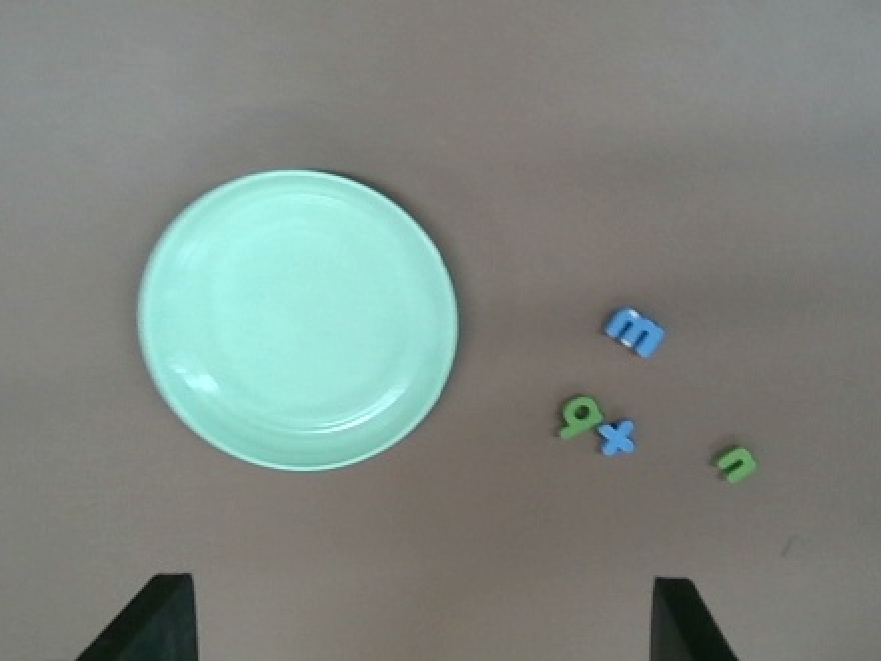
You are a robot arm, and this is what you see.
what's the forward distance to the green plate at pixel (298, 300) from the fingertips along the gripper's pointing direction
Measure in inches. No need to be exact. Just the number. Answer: 14
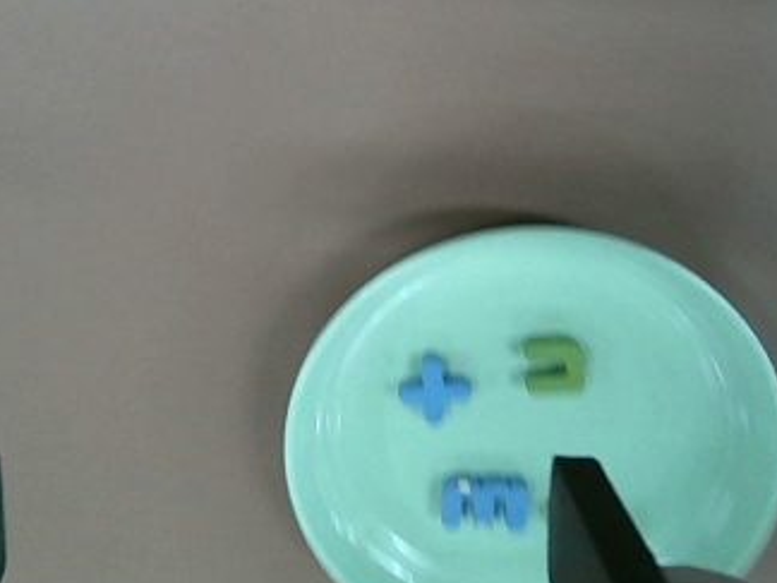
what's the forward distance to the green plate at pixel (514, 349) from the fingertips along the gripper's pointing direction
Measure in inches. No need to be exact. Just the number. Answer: 9
